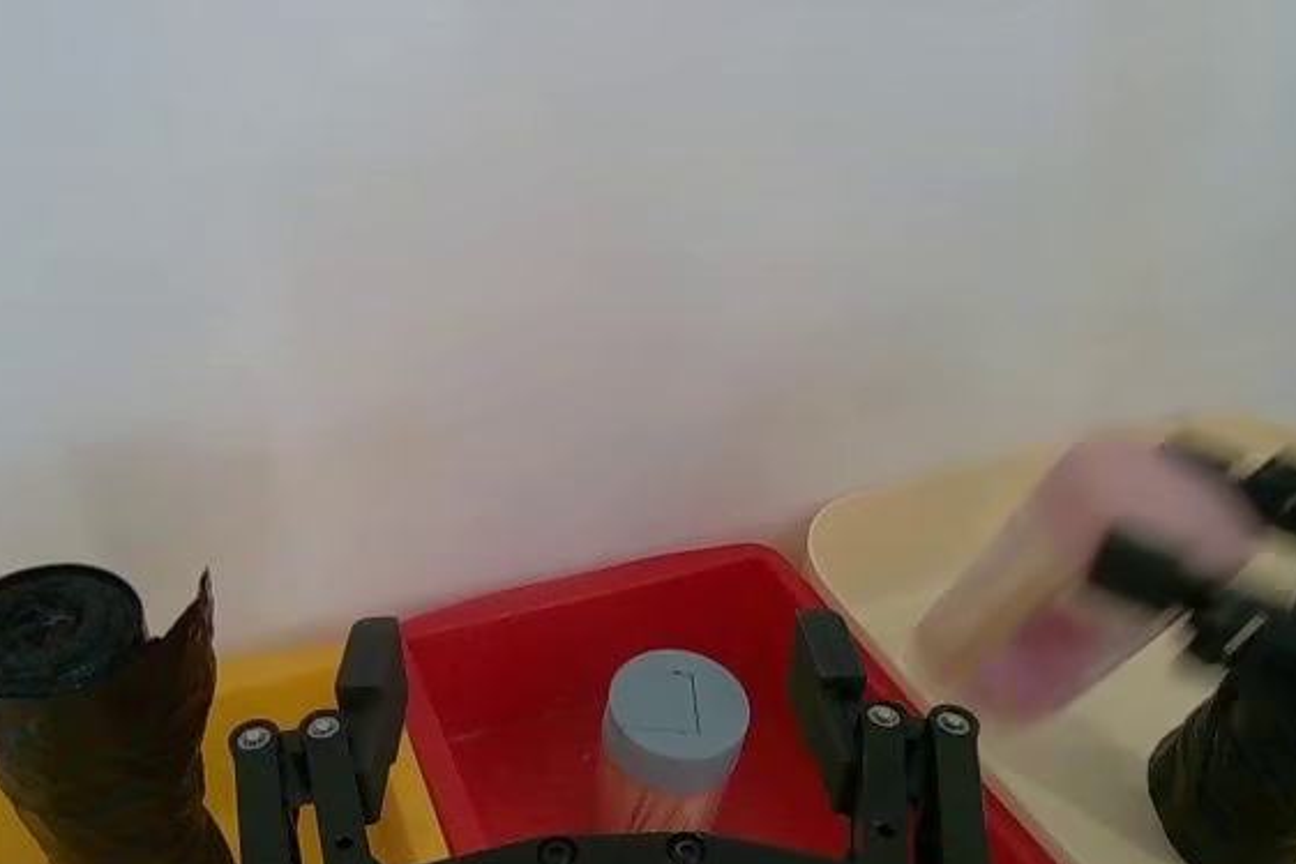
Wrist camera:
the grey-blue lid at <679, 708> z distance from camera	0.317 m.
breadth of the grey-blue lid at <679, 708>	0.048 m.
